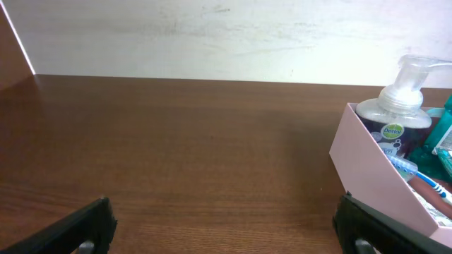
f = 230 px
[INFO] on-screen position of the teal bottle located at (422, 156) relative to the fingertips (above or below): above
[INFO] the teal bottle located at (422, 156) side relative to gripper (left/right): right
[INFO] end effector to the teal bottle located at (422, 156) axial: 200 millimetres
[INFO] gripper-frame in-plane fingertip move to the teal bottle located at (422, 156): 277 millimetres to the right, 105 millimetres down
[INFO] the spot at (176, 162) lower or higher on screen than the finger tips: higher
